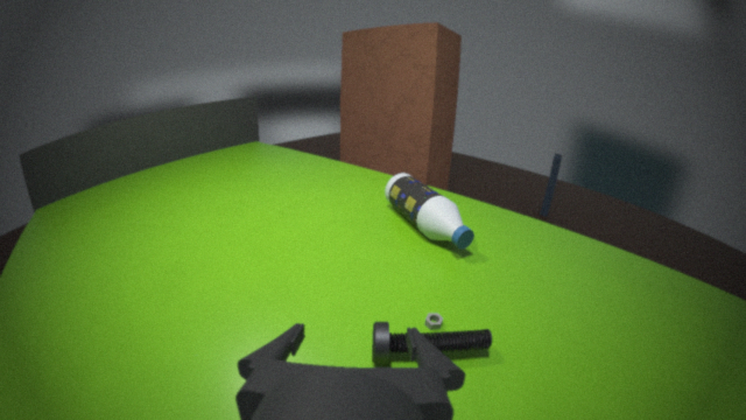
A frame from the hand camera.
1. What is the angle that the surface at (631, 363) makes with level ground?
0 deg
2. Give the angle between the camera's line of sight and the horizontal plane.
25 deg
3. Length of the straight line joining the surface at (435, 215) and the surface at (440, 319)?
16.3 centimeters
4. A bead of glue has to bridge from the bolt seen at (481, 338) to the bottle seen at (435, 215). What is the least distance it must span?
14.3 centimeters
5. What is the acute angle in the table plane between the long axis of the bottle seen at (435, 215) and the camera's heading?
23 deg
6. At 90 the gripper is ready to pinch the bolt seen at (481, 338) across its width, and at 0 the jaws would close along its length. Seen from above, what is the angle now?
0 deg
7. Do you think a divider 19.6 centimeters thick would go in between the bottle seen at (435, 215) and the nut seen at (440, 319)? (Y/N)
N
